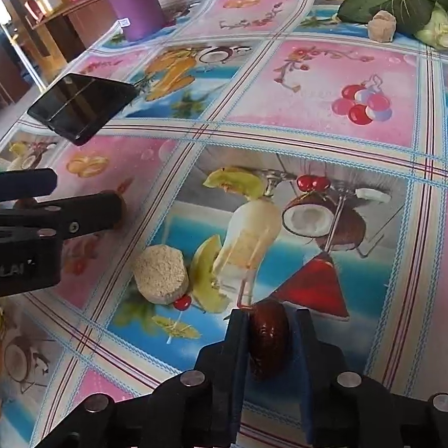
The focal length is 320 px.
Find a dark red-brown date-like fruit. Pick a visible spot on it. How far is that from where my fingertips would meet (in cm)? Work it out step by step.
Where the fingertips would meet: pixel (269, 324), depth: about 12.9 cm
Dark red-brown date-like fruit: pixel (268, 343), depth: about 11.6 cm
Forward = object depth - fingertip depth = 11.6 - 12.9 = -1.3 cm
Right of the fingertips: about 0.0 cm
Down from the fingertips: about 0.4 cm
Straight-line distance = sqrt(forward^2 + right^2 + down^2) = sqrt((-1.3)^2 + 0.0^2 + 0.4^2) = 1.4 cm
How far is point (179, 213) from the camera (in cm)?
17.2
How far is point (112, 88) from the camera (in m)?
0.253
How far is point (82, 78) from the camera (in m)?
0.284
